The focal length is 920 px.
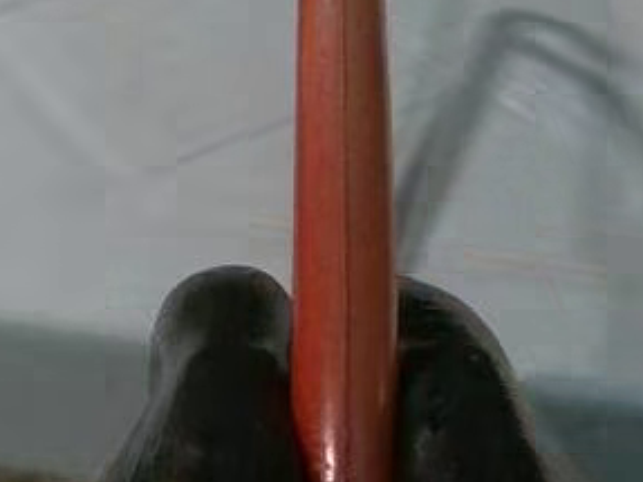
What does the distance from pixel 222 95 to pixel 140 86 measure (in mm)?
21

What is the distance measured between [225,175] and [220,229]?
0.021 m

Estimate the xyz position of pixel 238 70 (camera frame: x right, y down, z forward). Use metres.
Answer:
(-0.022, -0.045, 0.243)

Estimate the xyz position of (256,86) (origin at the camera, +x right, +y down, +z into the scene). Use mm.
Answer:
(-17, -40, 236)

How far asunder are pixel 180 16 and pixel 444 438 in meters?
0.230

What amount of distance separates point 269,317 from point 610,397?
0.331ft

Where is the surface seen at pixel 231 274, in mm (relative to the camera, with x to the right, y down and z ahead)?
(-9, 3, 88)

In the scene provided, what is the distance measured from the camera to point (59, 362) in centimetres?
16.9

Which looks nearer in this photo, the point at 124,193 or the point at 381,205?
the point at 381,205

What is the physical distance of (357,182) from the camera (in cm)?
7.3

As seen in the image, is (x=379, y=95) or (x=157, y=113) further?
(x=157, y=113)

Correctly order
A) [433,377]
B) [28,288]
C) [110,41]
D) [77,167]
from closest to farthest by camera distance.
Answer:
[433,377]
[28,288]
[77,167]
[110,41]

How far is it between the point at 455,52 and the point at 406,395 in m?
0.211

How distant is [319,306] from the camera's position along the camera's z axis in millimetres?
70

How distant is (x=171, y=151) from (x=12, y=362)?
2.39 inches

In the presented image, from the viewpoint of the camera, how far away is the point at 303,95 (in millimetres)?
80

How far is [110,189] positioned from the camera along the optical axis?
188 mm

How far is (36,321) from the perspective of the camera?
16.5cm

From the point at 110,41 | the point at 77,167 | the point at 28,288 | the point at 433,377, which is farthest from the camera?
the point at 110,41

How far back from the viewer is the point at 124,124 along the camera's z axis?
21.2 cm

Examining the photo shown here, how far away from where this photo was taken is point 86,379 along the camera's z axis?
171 mm

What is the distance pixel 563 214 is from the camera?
0.653ft

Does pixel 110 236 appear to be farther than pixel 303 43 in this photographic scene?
Yes
